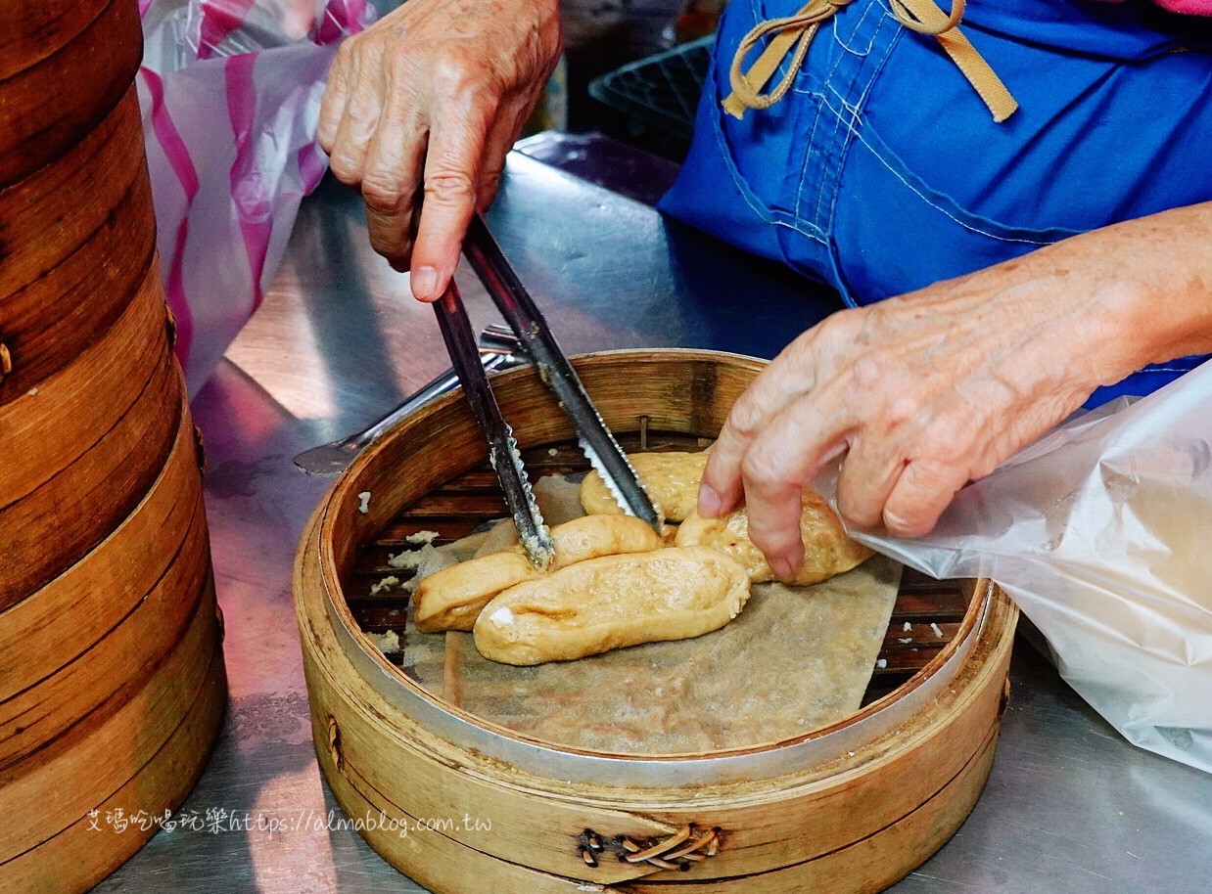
depth from camera for the parchment paper
A) 1617 mm
B) 409 mm
C) 813 mm
Answer:
C)
What's the camera depth reading for the bamboo steamer rim @ [610, 761]?
A) 326 mm
B) 703 mm
Answer:
B)
Tell me which of the spot at [758, 158] and the fried snack @ [614, 604] sits nearer to the lens.
A) the fried snack @ [614, 604]
B) the spot at [758, 158]
Answer:
A)
From the camera's viewpoint, is the metal tongs @ [553, 379] closer in than the spot at [355, 339]?
A) No
B) Yes
Answer:
B)
Q: distance between the spot at [91, 32] and the metal tongs @ [553, 379]?
A) 611 mm
B) 313 mm
Answer:
B)
Who's closer to the camera, the spot at [400, 56] or the spot at [91, 32]?
A) the spot at [91, 32]
B) the spot at [400, 56]
Answer:
A)
